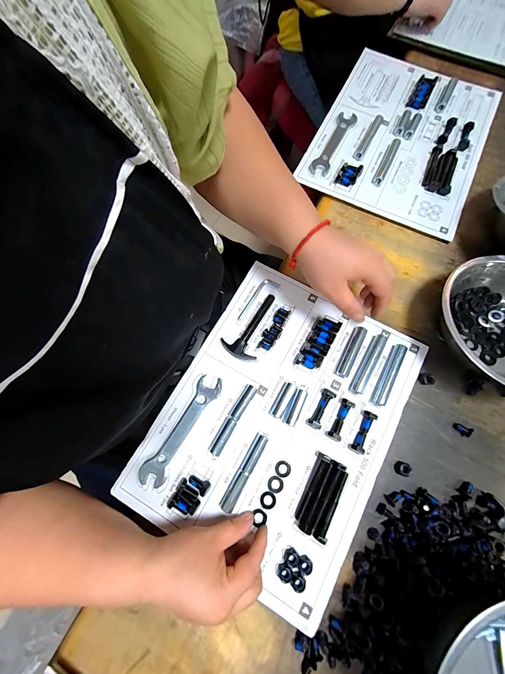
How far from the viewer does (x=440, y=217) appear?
16.19 inches

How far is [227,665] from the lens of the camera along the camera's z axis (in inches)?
10.63

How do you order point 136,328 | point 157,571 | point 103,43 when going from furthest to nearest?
point 157,571 > point 136,328 > point 103,43

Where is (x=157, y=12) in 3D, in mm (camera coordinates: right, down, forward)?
(-47, -161, 124)

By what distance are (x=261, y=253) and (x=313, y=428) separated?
1.061 feet

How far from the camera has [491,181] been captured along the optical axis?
419mm

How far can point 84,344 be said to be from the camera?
0.172m

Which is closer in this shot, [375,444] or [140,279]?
[140,279]

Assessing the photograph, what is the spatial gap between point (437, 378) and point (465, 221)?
28.5cm

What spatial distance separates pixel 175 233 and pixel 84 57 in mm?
91

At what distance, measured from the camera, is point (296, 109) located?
79.6cm

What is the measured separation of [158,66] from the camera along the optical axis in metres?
0.141

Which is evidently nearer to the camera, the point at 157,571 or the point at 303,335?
the point at 157,571

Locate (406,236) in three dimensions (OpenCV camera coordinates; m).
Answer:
(0.252, -0.165, 0.409)

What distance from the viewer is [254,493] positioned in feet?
1.016

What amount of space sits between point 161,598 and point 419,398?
0.362 m

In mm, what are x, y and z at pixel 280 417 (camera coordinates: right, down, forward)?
(37, 106, 332)

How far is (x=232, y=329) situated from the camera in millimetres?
365

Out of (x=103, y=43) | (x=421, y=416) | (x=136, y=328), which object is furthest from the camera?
(x=421, y=416)

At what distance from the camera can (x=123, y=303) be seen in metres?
0.177

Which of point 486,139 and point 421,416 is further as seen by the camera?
point 486,139

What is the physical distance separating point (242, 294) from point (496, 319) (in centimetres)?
37.2

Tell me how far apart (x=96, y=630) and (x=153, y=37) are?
52.0 cm
